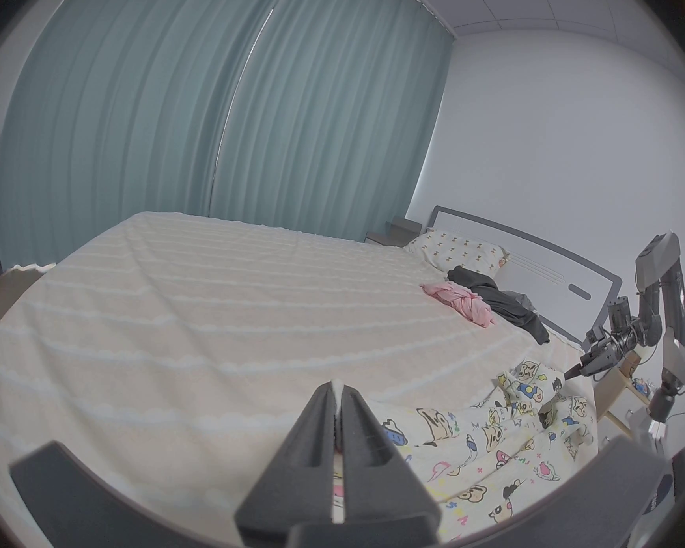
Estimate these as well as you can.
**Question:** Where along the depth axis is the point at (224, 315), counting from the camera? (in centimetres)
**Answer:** 30.1 cm

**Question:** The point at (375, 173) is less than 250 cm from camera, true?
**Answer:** yep

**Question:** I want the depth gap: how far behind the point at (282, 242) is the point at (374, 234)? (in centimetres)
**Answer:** 106.4 cm

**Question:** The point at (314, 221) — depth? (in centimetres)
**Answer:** 145.7 cm

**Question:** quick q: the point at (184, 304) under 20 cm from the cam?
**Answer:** nope

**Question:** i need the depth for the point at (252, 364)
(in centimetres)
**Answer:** 23.4 cm

